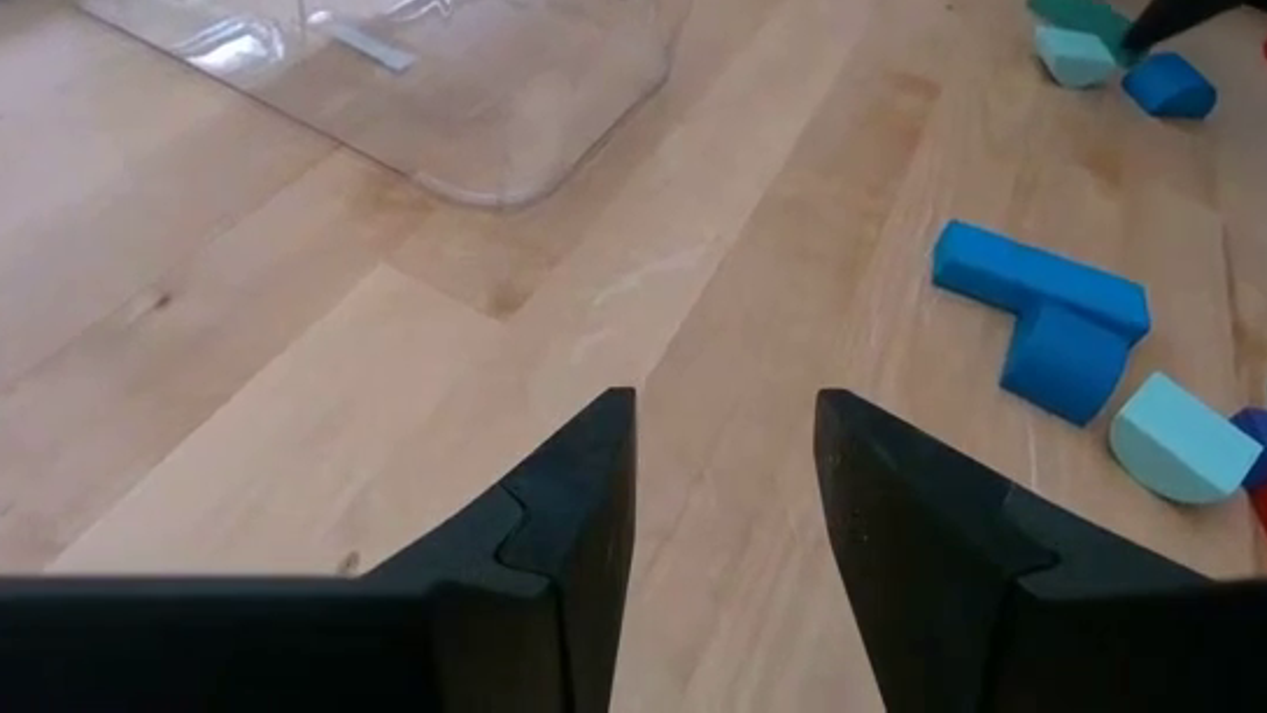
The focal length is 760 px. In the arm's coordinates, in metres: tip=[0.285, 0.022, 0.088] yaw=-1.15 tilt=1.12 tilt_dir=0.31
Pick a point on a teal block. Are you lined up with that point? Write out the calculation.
Teal block: at (1186, 453)
Where the gripper would land if lowered vertically: (608, 656)
Offset right in the picture: about 0.168 m
Offset up in the picture: about 0.060 m
Picture right, in the arm's axes = (cos(yaw), sin(yaw)) = (cos(-1.15), sin(-1.15)) = (0.408, -0.913)
Picture up, in the arm's axes = (-sin(yaw), cos(yaw)) = (0.913, 0.408)
Move = offset right * picture right + offset up * picture up = 0.168 * (0.408, -0.913) + 0.060 * (0.913, 0.408) = (0.123, -0.129) m
Target = tip + move = (0.285, 0.022) + (0.123, -0.129) = (0.408, -0.107) m
Distance to move = sqrt(0.123^2 + (-0.129)^2) = 0.178 m
Lined up (within 0.02 m)? 0.178 >= 0.02, so no
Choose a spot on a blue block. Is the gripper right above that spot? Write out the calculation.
Blue block: at (1000, 271)
Where the gripper would land if lowered vertically: (608, 656)
Offset right in the picture: about 0.133 m
Offset up in the picture: about 0.132 m
Picture right, in the arm's axes = (cos(yaw), sin(yaw)) = (cos(-1.15), sin(-1.15)) = (0.408, -0.913)
Picture up, in the arm's axes = (-sin(yaw), cos(yaw)) = (0.913, 0.408)
Move = offset right * picture right + offset up * picture up = 0.133 * (0.408, -0.913) + 0.132 * (0.913, 0.408) = (0.175, -0.068) m
Target = tip + move = (0.285, 0.022) + (0.175, -0.068) = (0.460, -0.046) m
Distance to move = sqrt(0.175^2 + (-0.068)^2) = 0.188 m
Lined up (within 0.02 m)? 0.188 >= 0.02, so no
